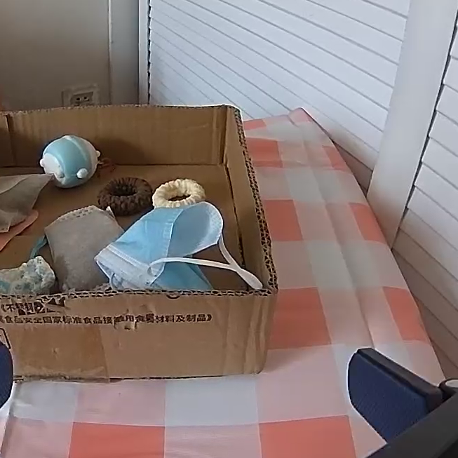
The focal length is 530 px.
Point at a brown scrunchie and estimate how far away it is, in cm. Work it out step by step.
Position in the image: (125, 195)
Edge pixels: (97, 197), (151, 197)
Span in the image = 151 - 97 = 54 px
Actual span ~ 4.5 cm
Distance from the camera = focal length * actual span / span in the image = 530 * 4.5 / 54 = 44.2 cm
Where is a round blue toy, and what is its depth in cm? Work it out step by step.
Position in the image: (71, 162)
Edge pixels: (53, 140), (87, 180)
Span in the image = sqrt((87 - 53)**2 + (180 - 140)**2) = 52 px
Actual span ~ 4.7 cm
Distance from the camera = focal length * actual span / span in the image = 530 * 4.7 / 52 = 47.9 cm
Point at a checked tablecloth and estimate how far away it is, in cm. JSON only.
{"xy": [200, 421], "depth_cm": 30.1}
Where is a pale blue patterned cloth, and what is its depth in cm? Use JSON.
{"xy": [11, 279], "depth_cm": 33.9}
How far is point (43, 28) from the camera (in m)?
1.02
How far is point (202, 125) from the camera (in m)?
0.49
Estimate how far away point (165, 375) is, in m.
0.32
